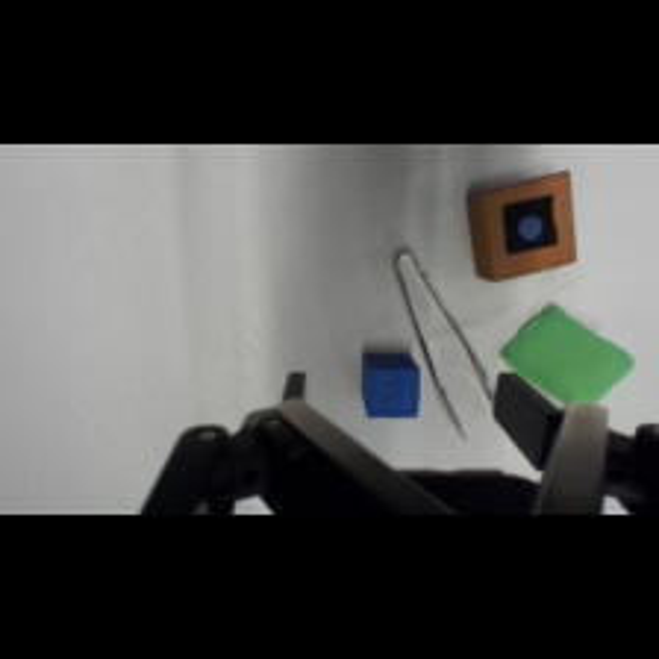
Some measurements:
The surface at [613, 204] and the surface at [460, 407] are 281 mm apart.
The distance from the camera to the surface at [548, 304] is 412 mm.
The estimated distance from the surface at [295, 175] to the surface at [460, 192] is 178 mm.
Measured from the camera, the surface at [460, 407] is 443 mm away.
The distance from the camera to the surface at [613, 204] is 387 mm.
Subtracting the depth of the surface at [460, 192] from that of the surface at [113, 498] gives 85 mm.
The estimated distance from the surface at [548, 304] to the surface at [113, 498] is 597 mm.
